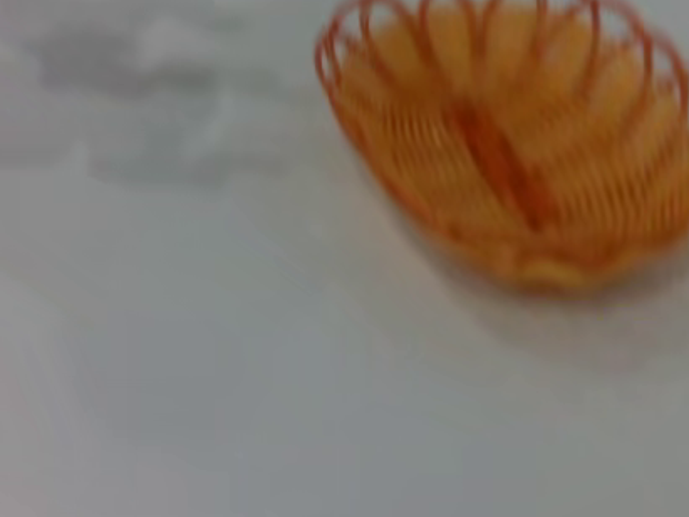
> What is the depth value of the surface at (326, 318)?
350 mm
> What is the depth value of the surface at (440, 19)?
433 mm
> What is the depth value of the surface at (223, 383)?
334 mm
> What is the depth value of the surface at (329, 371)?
334 mm
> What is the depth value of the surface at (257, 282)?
365 mm
